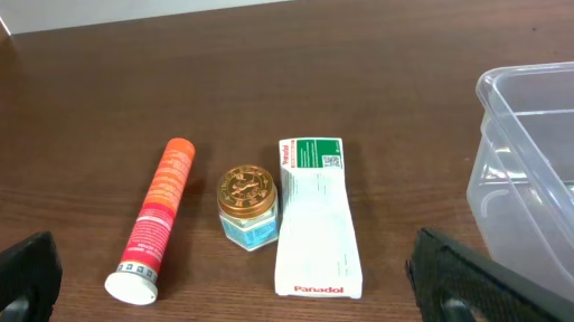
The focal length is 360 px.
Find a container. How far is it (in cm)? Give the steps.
Position in the image: (248, 206)
Opposite edges: (245, 165), (251, 250)
Apparent size = sqrt((251 - 245)**2 + (250 - 165)**2) = 85 px
Real size ~ 6.0 cm
Depth = focal length * real size / apparent size = 360 * 6.0 / 85 = 25.4 cm
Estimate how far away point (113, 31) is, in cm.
61.7
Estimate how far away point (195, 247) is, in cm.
27.2
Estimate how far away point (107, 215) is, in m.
0.310
